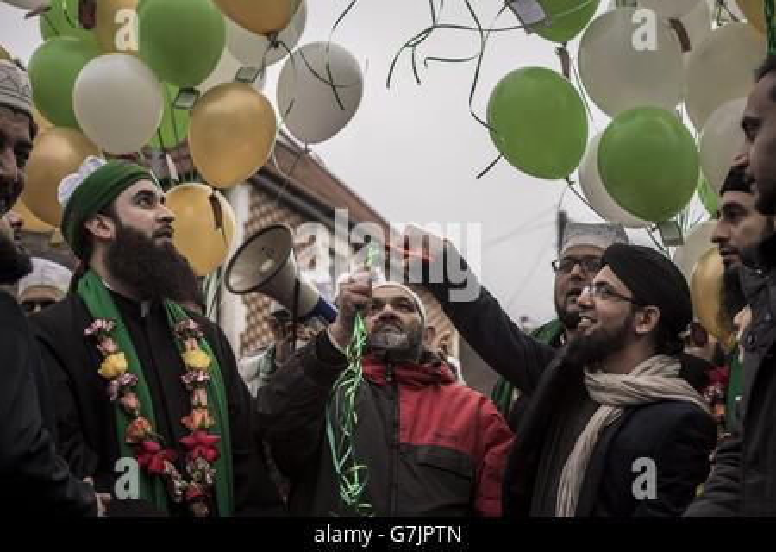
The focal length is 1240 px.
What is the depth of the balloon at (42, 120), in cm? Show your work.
Edges: (34, 104), (54, 126)
True size ≈ 12.4 cm
Size in the image = √((54 − 34)² + (126 − 104)²) = 30 px
Depth = focal length × true size ÷ size in the image = 1240 × 12.4 ÷ 30 = 512.5 cm
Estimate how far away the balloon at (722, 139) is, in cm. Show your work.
Edges: (724, 102), (716, 193)
True size ≈ 31.5 cm
Size in the image = √((724 − 716)² + (193 − 102)²) = 91 px
Depth = focal length × true size ÷ size in the image = 1240 × 31.5 ÷ 91 = 429.2 cm
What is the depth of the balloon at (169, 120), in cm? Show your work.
Edges: (176, 86), (163, 148)
True size ≈ 26.4 cm
Size in the image = √((176 − 163)² + (148 − 86)²) = 63 px
Depth = focal length × true size ÷ size in the image = 1240 × 26.4 ÷ 63 = 519.6 cm
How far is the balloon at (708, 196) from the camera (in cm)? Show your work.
Edges: (701, 176), (713, 216)
True size ≈ 17.6 cm
Size in the image = √((713 − 701)² + (216 − 176)²) = 42 px
Depth = focal length × true size ÷ size in the image = 1240 × 17.6 ÷ 42 = 519.6 cm
